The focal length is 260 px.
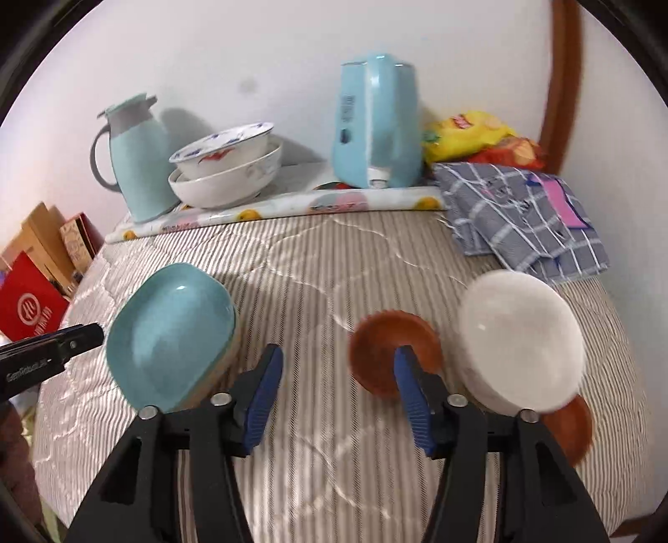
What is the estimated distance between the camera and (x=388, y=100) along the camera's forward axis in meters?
0.23

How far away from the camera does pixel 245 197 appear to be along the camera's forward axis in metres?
0.34

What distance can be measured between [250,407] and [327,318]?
0.555 feet

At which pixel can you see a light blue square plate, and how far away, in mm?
(166, 334), 217 mm

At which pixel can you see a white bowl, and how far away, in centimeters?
[521, 347], 20.3 centimeters

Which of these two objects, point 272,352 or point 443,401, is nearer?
point 443,401

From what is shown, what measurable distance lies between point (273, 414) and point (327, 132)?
1.541ft

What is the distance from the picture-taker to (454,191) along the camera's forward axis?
0.28m

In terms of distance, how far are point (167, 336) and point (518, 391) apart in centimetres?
34.4

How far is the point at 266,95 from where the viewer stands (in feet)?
1.20

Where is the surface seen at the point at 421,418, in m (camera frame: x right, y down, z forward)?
(0.028, 0.045, 0.075)

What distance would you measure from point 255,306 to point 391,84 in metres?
0.28

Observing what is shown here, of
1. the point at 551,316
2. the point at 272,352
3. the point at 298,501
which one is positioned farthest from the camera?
the point at 551,316

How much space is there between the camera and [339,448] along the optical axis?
0.17m

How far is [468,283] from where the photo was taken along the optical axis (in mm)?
258

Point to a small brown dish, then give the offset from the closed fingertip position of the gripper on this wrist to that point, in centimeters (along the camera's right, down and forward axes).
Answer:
(384, 341), offset (3.6, 1.0, 7.6)

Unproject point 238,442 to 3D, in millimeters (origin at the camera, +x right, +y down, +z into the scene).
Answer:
(-30, 46, 61)

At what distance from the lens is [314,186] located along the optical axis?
0.40 metres

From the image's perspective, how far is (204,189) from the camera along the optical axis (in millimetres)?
298

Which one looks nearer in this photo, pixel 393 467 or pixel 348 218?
pixel 393 467

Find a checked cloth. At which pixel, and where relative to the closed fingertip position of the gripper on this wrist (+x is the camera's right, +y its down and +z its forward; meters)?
[521,214], offset (0.243, -0.131, 0.144)
